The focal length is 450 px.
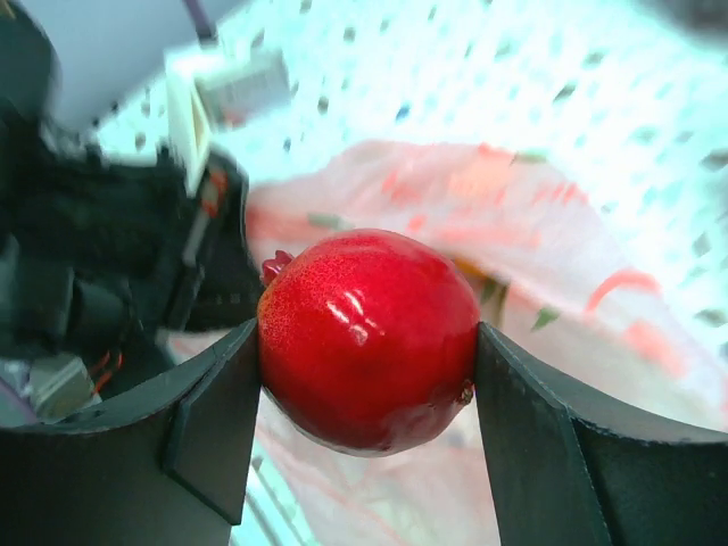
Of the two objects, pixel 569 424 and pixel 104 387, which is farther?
pixel 104 387

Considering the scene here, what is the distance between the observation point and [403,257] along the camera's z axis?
0.412 feet

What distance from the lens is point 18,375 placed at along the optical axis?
431mm

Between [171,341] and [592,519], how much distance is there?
0.40 metres

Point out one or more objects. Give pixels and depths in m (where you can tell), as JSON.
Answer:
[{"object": "pomegranate", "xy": [370, 338], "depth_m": 0.114}, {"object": "bag", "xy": [546, 262]}]

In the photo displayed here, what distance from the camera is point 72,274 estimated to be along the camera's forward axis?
1.089 feet

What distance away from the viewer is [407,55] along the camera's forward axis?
1.482 feet

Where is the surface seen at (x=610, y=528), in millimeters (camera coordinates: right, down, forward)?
(36, 37, 66)

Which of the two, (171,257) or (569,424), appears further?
(171,257)

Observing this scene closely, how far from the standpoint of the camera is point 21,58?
13.9 centimetres

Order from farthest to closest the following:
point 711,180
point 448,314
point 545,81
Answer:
point 545,81
point 711,180
point 448,314

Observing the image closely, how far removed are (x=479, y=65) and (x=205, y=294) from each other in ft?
1.13

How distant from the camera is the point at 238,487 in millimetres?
115

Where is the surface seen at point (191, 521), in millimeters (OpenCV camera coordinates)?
(-35, 47, 86)

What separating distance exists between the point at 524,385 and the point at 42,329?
0.33 meters

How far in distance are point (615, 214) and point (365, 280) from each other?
0.32m

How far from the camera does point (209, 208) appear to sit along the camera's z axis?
0.695 ft

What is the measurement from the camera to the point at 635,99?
0.39 meters
